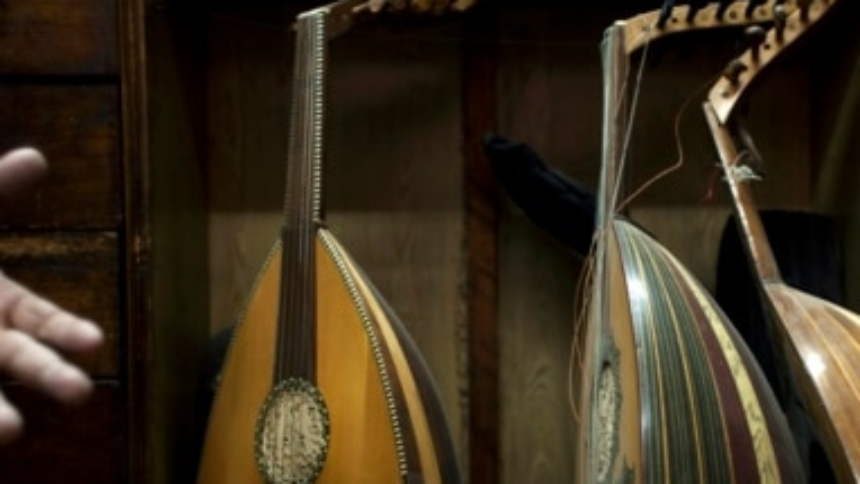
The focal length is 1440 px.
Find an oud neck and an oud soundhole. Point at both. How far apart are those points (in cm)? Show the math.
Oud neck: pixel (302, 196), depth: about 133.9 cm
Oud soundhole: pixel (291, 437), depth: about 132.6 cm
Gap in the image plane: about 22.3 cm
Depth gap = 133.9 - 132.6 = 1.3 cm
Straight-line distance = sqrt(gap in the image plane^2 + depth gap^2) = sqrt(22.3^2 + 1.3^2) = 22.3 cm
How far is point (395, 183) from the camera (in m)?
1.57
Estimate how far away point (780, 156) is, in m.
1.59
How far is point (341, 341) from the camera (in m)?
1.31
